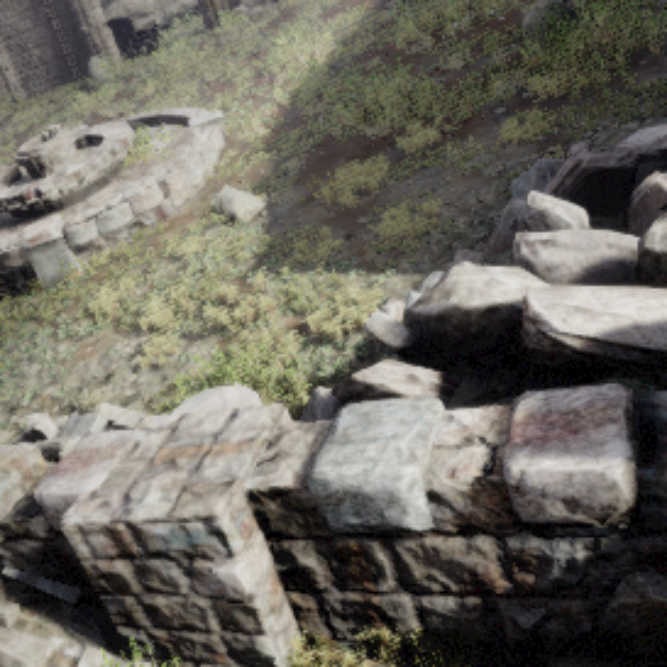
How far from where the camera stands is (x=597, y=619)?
466 centimetres

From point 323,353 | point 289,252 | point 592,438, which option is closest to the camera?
point 592,438

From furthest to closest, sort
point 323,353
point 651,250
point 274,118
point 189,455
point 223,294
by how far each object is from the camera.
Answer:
point 274,118 → point 223,294 → point 323,353 → point 651,250 → point 189,455

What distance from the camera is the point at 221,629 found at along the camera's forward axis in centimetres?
509

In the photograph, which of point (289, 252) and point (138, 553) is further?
point (289, 252)

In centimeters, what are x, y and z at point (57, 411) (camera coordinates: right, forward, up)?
(-341, 921, -98)

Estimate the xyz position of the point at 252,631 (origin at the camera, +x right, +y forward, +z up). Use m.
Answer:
(-0.54, 5.01, -2.01)

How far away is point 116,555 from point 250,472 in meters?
1.10

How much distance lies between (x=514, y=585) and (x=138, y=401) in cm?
535

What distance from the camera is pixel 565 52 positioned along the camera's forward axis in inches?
454

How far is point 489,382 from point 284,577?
2.41m

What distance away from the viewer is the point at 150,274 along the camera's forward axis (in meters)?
11.3

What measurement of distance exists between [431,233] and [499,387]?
11.6 feet

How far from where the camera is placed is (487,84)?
12.6 meters

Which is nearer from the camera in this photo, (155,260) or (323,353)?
(323,353)

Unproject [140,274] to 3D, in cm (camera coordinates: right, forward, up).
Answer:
(-283, 1121, 81)

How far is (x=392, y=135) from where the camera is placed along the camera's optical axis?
1231 cm

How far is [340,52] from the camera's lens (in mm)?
16071

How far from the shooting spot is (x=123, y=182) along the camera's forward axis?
13.9 meters

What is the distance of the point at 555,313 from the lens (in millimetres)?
5836

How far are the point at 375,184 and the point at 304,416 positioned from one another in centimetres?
440

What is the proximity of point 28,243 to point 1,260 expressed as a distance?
65 centimetres
